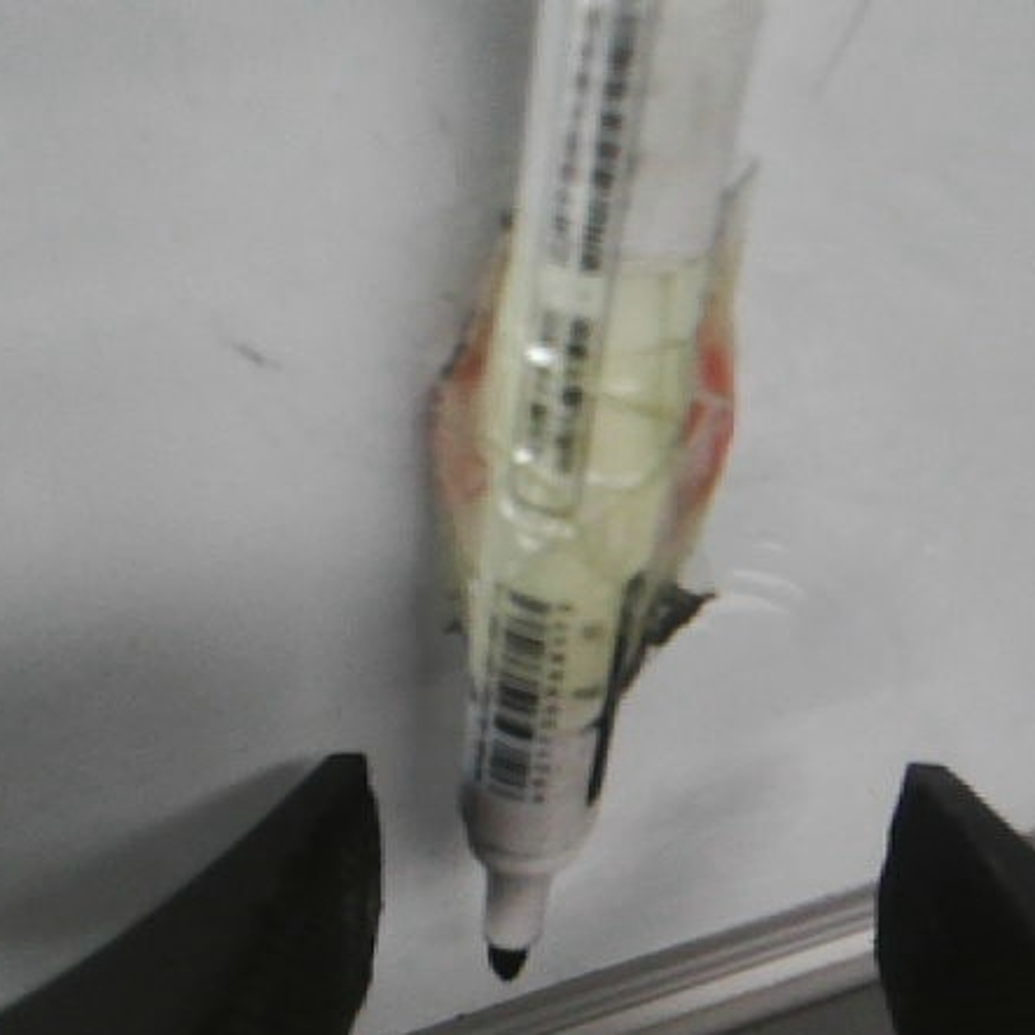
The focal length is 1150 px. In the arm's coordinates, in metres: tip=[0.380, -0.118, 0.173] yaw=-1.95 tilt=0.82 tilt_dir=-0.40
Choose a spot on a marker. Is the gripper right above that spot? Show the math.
Marker: pixel (573, 466)
Going straight down, the gripper lands at: (617, 909)
Offset right in the image ≈ -0.007 m
Offset up in the image ≈ 0.023 m
Image right, in the arm's axes = (cos(yaw), sin(yaw)) = (cos(-1.95), sin(-1.95)) = (-0.370, -0.929)
Image up, in the arm's axes = (-sin(yaw), cos(yaw)) = (0.929, -0.370)
Move = offset right * image right + offset up * image up = -0.007 * (-0.370, -0.929) + 0.023 * (0.929, -0.370) = (0.024, -0.002) m
New position = tip + move = (0.380, -0.118) + (0.024, -0.002) = (0.404, -0.120) m
Length of the move = sqrt(0.024^2 + (-0.002)^2) = 0.024 m
Lined up (within 0.02 m)? 0.024 >= 0.02, so no
